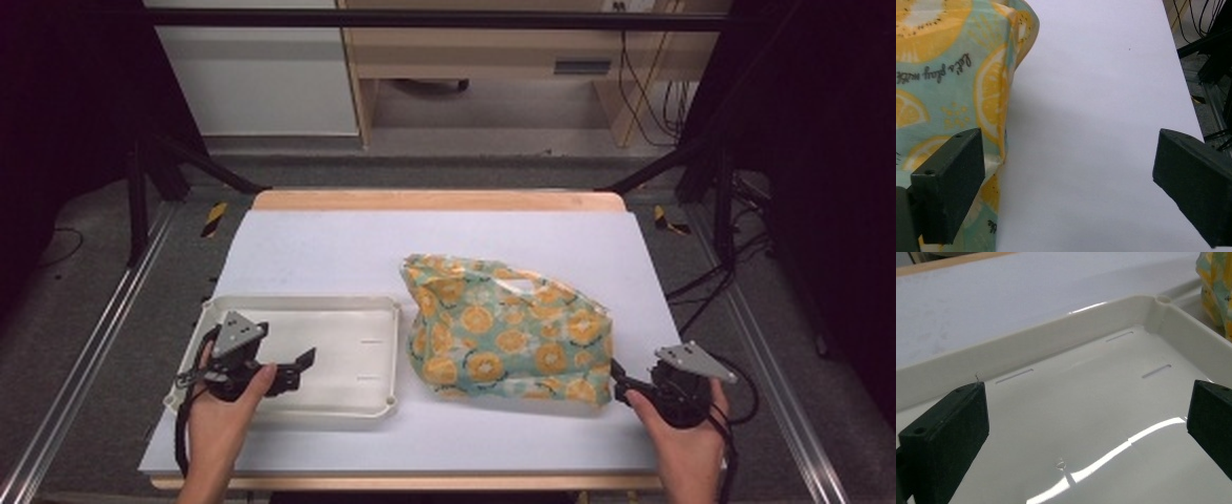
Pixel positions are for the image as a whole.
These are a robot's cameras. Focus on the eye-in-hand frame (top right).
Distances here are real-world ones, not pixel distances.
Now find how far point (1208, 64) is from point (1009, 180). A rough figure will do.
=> approx. 1354 millimeters
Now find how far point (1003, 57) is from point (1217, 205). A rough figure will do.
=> approx. 123 millimeters
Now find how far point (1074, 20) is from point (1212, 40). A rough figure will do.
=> approx. 1046 millimeters
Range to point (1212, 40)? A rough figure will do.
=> approx. 1069 millimeters
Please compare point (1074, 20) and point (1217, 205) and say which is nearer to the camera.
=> point (1217, 205)
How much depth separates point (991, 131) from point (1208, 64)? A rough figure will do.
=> approx. 1076 millimeters
